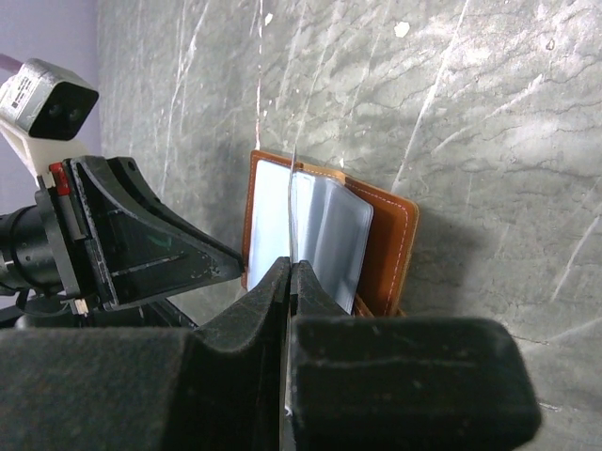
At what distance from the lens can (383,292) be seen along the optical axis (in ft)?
0.519

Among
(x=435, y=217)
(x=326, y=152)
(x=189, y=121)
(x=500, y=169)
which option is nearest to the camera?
(x=500, y=169)

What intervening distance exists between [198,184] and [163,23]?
18.4cm

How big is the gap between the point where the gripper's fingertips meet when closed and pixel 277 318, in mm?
59

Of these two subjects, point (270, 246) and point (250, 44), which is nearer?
point (270, 246)

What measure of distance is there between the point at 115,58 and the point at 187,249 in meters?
0.432

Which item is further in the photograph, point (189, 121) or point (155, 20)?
point (155, 20)

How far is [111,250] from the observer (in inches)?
9.34

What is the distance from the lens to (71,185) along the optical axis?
224 mm

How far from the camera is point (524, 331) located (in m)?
0.133

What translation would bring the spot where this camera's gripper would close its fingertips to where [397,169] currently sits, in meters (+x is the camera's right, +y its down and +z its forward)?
(0.044, -0.041, 0.022)

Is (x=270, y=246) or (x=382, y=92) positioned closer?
(x=382, y=92)

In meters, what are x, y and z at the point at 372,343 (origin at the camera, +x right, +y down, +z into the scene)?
(0.006, 0.011, 0.033)

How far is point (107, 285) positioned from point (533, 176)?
0.241 meters

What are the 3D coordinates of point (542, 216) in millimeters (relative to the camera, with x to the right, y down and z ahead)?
(81, -2, 127)

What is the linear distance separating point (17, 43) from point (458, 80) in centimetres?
70.0

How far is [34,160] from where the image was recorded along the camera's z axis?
21.8cm

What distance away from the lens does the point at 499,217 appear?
0.452 feet

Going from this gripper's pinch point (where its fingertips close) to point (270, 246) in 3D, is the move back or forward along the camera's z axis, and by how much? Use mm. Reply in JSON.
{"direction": "forward", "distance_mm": 76}

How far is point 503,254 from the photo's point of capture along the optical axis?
137 mm

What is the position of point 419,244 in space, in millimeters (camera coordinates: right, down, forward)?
(50, 10, 165)

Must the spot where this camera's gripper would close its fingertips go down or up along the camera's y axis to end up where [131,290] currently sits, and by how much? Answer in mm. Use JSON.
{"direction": "down", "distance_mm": 28}

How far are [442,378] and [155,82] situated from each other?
0.452 meters

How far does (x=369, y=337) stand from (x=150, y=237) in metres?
0.235

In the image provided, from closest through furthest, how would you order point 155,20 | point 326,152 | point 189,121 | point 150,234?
1. point 326,152
2. point 150,234
3. point 189,121
4. point 155,20

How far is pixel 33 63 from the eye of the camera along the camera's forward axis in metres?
0.219

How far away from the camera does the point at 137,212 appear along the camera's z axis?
0.237 meters
